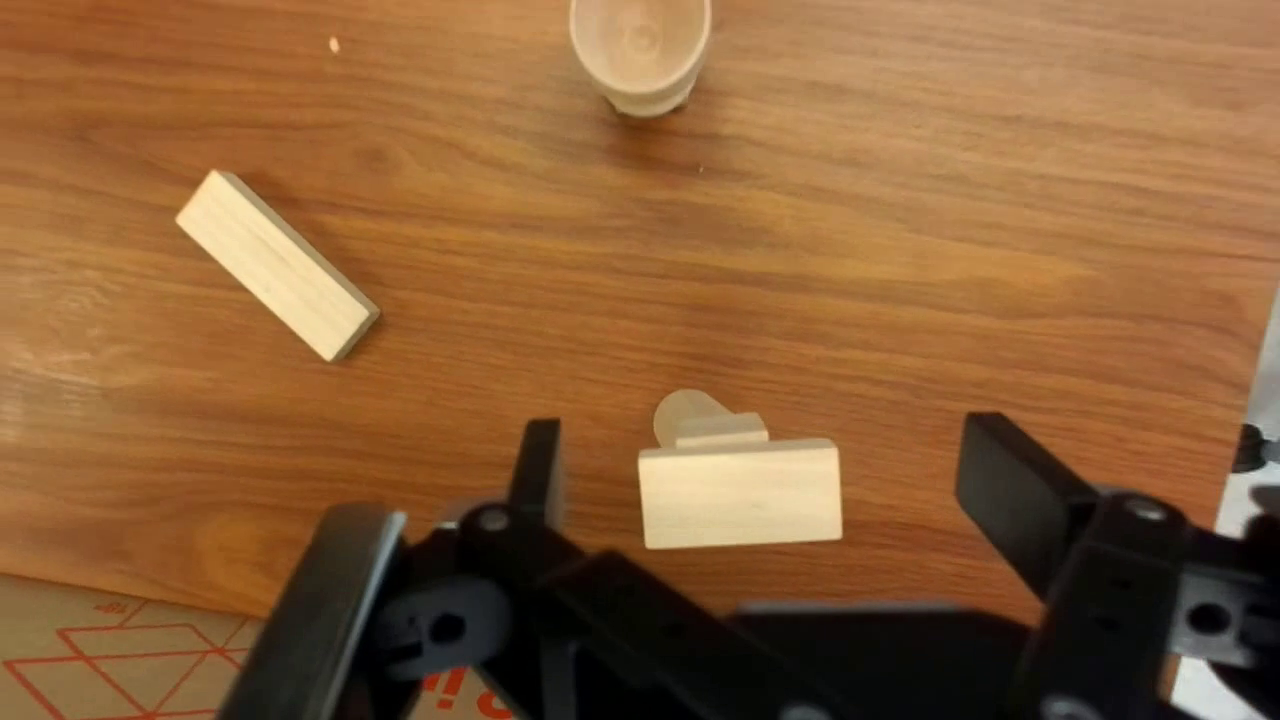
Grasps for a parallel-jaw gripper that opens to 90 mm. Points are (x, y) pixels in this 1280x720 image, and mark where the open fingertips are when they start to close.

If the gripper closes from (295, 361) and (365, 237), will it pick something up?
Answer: Yes

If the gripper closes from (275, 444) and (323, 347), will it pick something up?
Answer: No

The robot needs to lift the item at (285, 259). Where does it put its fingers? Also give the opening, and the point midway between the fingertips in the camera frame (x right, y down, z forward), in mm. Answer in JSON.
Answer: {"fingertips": [[256, 307], [326, 222]], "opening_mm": 53, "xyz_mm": [-159, -44, 334]}

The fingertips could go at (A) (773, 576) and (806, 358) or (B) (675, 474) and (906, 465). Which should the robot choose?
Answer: A

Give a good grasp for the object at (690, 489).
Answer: [[737, 563], [741, 368]]

